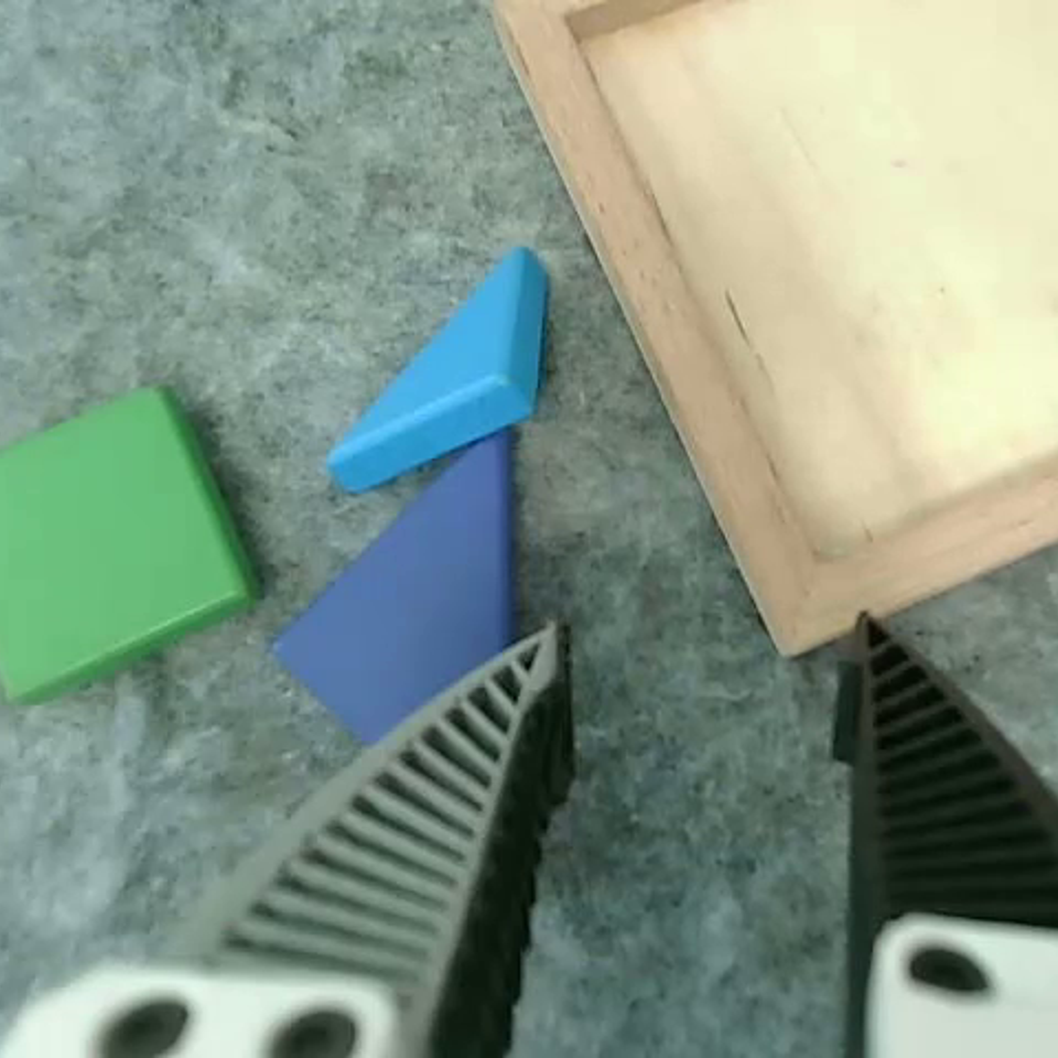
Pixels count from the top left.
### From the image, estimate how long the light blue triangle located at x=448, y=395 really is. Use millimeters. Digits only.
39

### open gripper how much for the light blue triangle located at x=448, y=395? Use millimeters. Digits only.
18

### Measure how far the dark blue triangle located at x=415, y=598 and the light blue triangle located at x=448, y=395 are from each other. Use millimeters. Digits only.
30

